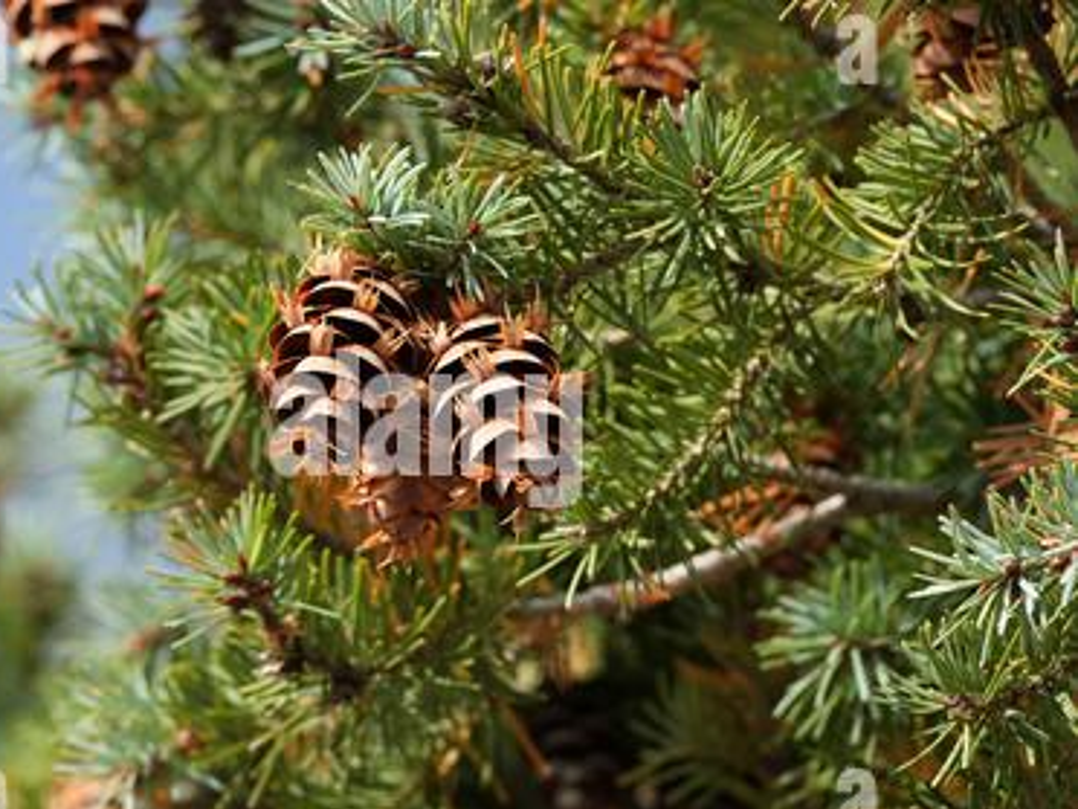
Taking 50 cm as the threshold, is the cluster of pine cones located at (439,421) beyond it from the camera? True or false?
True
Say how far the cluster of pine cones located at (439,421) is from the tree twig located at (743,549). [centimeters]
15.4 cm
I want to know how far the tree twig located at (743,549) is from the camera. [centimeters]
92.8 cm
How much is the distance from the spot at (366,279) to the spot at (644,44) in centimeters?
14.6 cm
